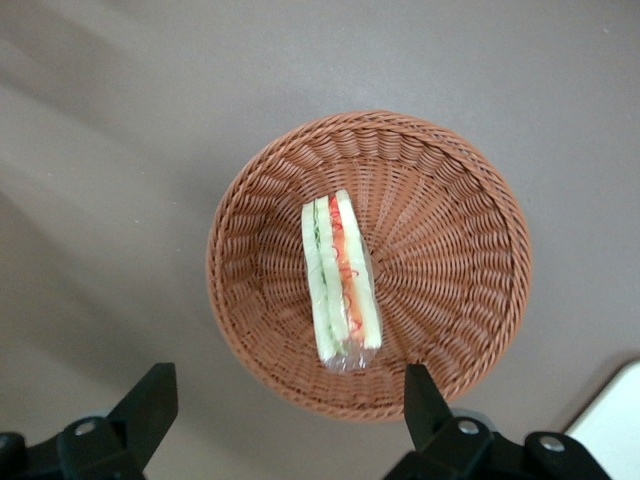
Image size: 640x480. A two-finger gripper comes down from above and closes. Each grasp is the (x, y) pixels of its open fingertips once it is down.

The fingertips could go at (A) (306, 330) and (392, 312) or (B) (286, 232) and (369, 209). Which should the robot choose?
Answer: A

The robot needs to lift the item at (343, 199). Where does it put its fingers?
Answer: [[292, 309], [395, 283]]

